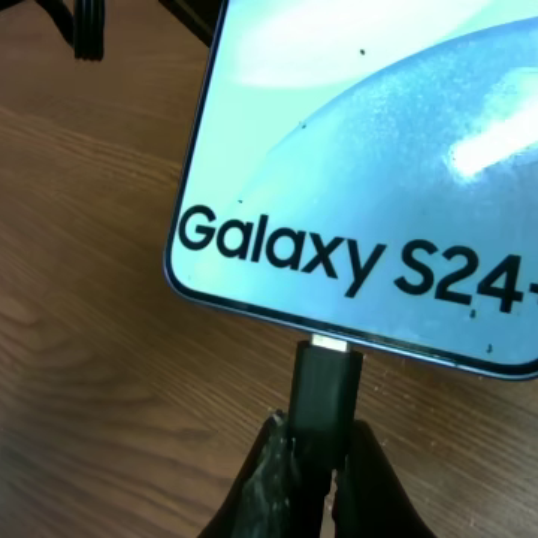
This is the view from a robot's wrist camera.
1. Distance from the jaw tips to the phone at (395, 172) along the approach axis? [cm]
~0.8 centimetres
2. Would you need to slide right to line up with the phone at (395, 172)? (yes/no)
yes
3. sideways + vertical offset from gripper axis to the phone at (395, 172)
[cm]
right 1.0 centimetres / up 5.2 centimetres
